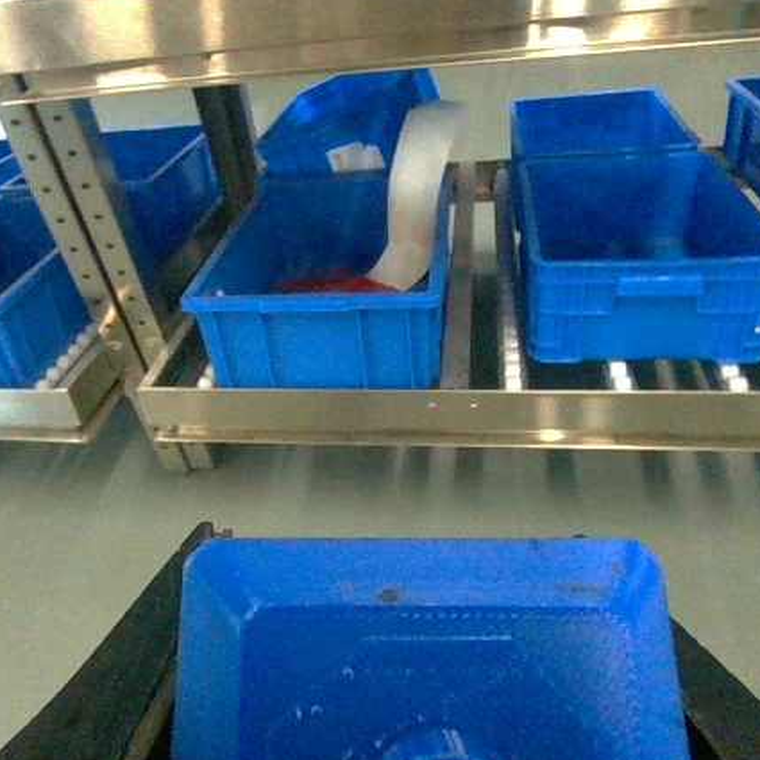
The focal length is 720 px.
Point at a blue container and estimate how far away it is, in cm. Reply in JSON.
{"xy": [344, 658], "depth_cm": 6.2}
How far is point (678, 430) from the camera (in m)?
0.967
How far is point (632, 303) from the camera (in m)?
0.974
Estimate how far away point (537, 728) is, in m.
0.061
